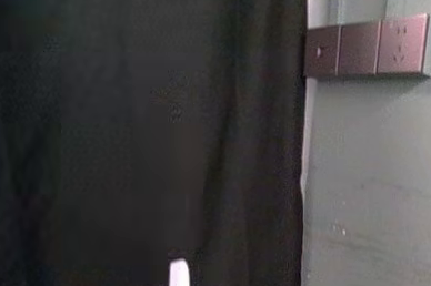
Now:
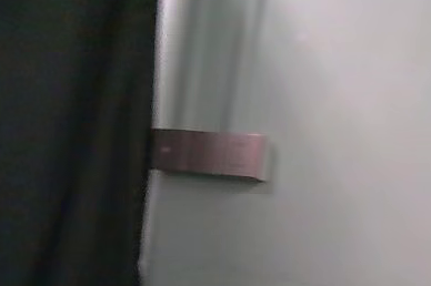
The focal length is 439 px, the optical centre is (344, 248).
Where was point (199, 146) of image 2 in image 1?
[354, 42]
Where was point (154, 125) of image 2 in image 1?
[309, 25]
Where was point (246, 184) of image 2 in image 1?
[408, 83]
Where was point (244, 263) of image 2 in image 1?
[407, 179]
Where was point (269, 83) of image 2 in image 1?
out of view
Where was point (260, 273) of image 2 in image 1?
[426, 190]
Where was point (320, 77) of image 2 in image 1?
out of view
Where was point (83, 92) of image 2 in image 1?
out of view
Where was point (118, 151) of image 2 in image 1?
[270, 60]
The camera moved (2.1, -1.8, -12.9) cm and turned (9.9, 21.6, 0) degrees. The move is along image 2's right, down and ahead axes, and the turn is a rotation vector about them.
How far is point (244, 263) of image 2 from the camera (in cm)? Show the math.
In image 1: (407, 179)
Lens distortion: small
With the camera's turn undone = (407, 179) rotated by (-9.9, -21.6, 0) degrees = (239, 256)
Disparity in y = 256 - 263 = -7 px, too small to triangulate
Estimated depth ≈ 89.7 cm
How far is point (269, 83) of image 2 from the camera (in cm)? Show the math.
In image 1: out of view, so can't triangulate
Estimated depth ≈ 88.4 cm
